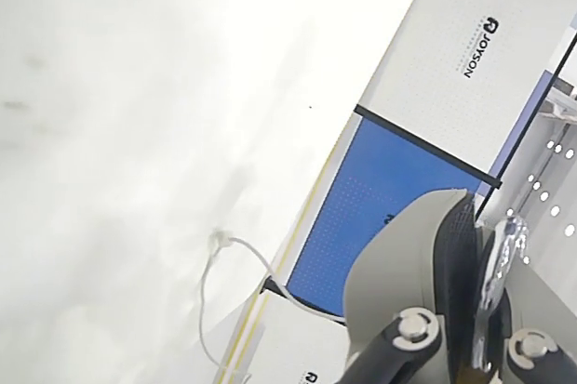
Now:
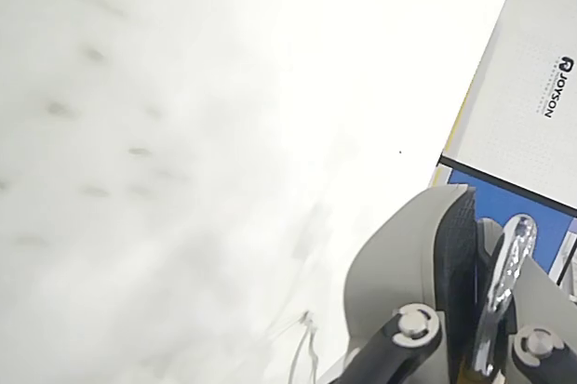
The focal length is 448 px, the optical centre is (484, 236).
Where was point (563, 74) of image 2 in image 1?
[486, 35]
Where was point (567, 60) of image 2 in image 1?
[492, 21]
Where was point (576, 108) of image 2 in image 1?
[496, 71]
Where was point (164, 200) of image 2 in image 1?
[39, 155]
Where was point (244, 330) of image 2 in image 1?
[124, 290]
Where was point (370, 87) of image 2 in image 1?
[284, 40]
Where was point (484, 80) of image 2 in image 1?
[405, 28]
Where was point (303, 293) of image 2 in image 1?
[193, 250]
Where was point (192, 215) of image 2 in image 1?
[71, 171]
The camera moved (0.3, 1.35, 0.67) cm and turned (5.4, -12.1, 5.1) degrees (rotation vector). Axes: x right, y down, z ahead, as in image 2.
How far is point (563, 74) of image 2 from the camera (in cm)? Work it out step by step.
Match in image 1: (486, 35)
Lens distortion: small
Without the rotation = (486, 35) rotated by (-5.4, 12.1, -5.1) degrees = (564, 77)
Parallax in y = 77 − 74 = 3 px, too small to triangulate
Estimated depth ≈ 283.4 cm
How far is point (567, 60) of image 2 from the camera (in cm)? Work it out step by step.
Match in image 1: (492, 21)
Lens distortion: small
Without the rotation = (492, 21) rotated by (-5.4, 12.1, -5.1) degrees = (569, 63)
Parallax in y = 63 − 60 = 3 px, too small to triangulate
Estimated depth ≈ 280.6 cm
